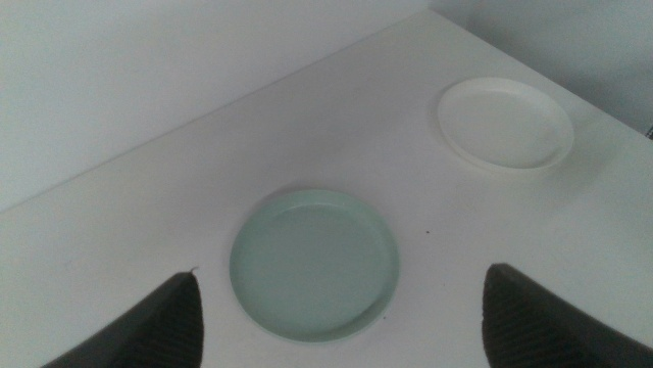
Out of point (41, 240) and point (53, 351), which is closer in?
point (53, 351)
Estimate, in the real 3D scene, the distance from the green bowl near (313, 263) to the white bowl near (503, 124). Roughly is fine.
0.36 m
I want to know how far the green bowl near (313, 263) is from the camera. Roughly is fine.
0.54 m
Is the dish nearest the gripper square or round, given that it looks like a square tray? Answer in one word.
Round
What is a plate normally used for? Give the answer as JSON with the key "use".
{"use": "holding or serving food"}
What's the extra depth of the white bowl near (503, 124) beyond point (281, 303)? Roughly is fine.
0.18 m
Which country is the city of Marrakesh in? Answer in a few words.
It is in Morocco.
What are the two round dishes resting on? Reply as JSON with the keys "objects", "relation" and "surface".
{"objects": "two round dishes", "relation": "on", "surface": "white flat surface"}
